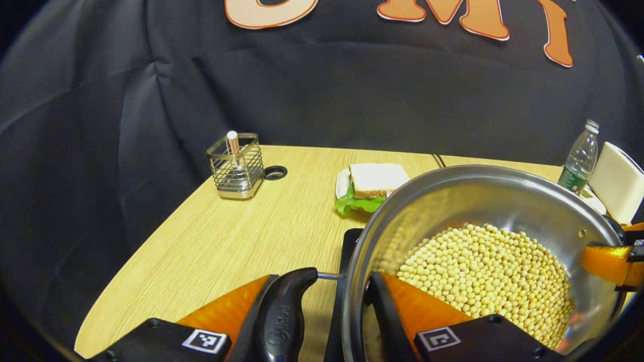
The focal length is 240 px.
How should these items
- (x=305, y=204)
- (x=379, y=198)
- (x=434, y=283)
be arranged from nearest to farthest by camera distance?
(x=434, y=283) → (x=379, y=198) → (x=305, y=204)

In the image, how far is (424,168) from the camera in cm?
50.7

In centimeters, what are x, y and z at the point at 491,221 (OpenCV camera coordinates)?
(18.2, 5.2, 19.8)

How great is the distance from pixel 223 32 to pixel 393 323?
0.715 metres

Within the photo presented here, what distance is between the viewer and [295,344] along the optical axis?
7.4 centimetres

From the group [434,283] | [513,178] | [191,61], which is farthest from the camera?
[191,61]

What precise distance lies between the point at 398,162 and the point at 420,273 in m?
0.403

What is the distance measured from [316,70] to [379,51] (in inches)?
6.33

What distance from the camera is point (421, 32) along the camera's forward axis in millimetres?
391

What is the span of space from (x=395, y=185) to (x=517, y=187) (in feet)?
0.650

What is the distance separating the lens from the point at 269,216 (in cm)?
35.5

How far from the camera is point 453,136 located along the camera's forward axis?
1.768ft

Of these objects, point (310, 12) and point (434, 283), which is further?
point (310, 12)

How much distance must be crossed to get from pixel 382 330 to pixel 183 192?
0.731m

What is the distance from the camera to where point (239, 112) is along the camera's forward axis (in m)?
0.621

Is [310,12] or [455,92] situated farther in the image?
[455,92]

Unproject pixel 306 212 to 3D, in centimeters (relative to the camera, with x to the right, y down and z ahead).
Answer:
(-2.4, 5.7, 36.7)

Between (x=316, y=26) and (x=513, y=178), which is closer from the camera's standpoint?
(x=513, y=178)

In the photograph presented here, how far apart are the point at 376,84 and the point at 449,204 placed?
1.389 ft

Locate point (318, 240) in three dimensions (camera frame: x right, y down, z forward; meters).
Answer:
(-0.005, 0.094, 0.312)

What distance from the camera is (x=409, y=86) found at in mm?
487

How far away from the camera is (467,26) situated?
342 mm

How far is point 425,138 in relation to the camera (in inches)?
22.18
